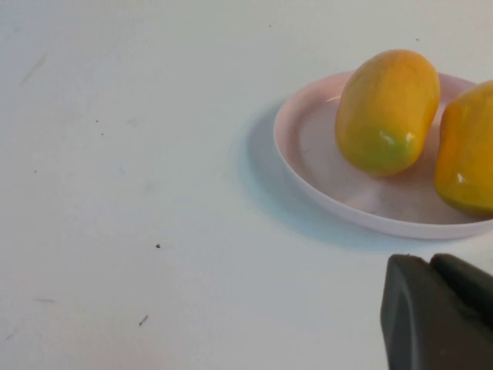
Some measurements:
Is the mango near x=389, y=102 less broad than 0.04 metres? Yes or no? No.
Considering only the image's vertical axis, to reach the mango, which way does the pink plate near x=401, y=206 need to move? up
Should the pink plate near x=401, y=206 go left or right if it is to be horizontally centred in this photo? left
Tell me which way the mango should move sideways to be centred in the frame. left
